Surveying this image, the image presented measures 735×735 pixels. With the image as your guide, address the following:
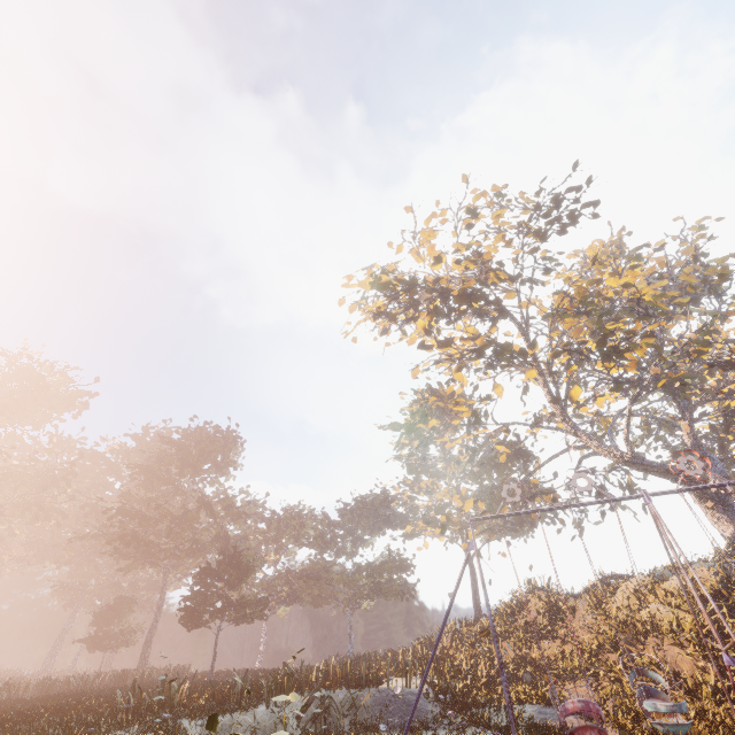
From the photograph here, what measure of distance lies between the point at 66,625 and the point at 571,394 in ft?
231

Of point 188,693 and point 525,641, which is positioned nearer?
point 188,693

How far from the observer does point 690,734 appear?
32.4 ft

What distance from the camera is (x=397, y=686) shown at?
1619 cm

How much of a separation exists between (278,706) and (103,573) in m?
60.8

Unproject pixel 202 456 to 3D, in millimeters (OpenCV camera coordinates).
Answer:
(-21161, 11428, 47188)

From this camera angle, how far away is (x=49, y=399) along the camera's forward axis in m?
47.0

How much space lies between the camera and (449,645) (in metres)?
23.1

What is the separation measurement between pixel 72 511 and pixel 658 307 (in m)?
77.5

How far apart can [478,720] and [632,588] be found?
1160 cm

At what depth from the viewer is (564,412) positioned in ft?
84.9

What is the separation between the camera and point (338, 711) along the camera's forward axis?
1391 centimetres

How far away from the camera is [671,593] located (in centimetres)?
1678

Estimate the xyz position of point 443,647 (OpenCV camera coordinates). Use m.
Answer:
(5.05, 18.50, 24.31)

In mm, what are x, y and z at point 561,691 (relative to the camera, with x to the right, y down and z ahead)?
(8803, 14760, 16719)

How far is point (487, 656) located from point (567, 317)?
21354 millimetres

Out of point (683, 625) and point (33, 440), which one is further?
point (33, 440)

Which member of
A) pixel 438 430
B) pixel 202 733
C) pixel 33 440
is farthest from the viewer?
pixel 33 440

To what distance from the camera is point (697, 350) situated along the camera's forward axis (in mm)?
22109

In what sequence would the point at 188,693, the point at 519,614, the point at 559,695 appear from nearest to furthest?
the point at 188,693 → the point at 559,695 → the point at 519,614

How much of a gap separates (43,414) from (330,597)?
46875 mm

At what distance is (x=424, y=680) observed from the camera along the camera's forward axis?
460 inches

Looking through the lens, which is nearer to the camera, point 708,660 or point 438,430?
point 708,660
